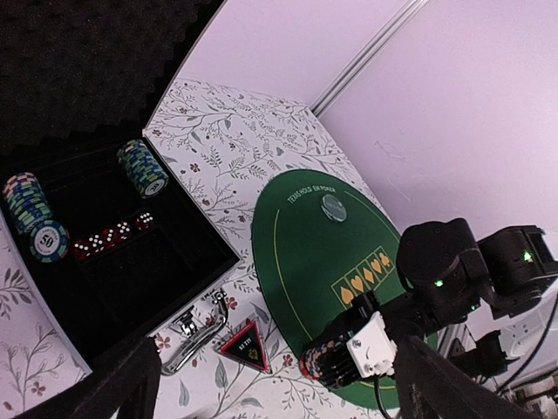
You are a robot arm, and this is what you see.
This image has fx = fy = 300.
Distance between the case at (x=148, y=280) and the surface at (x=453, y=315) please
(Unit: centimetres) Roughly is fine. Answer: 31 centimetres
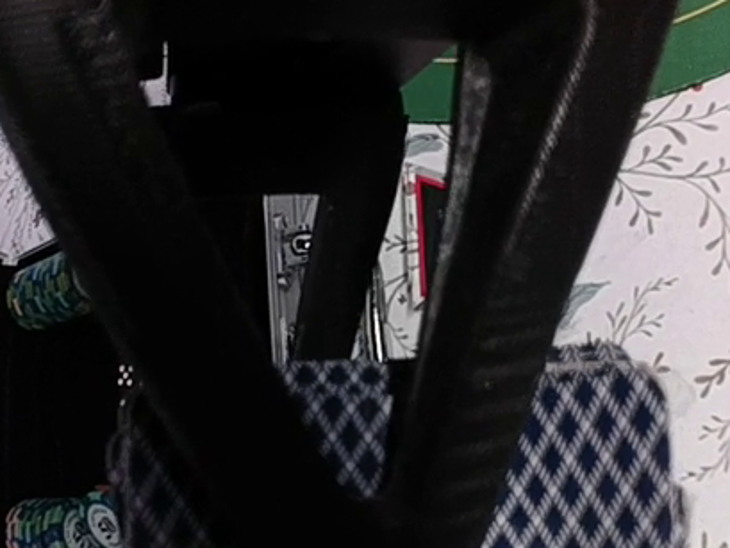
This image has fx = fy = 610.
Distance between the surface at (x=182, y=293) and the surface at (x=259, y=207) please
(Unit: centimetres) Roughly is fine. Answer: 23 centimetres
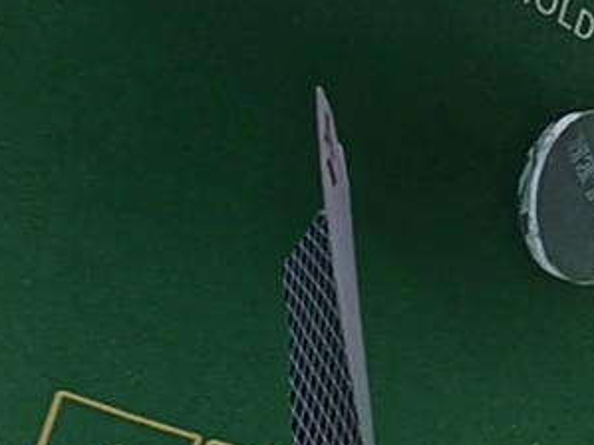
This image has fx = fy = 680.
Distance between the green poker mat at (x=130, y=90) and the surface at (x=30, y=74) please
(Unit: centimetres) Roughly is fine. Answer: 3 centimetres
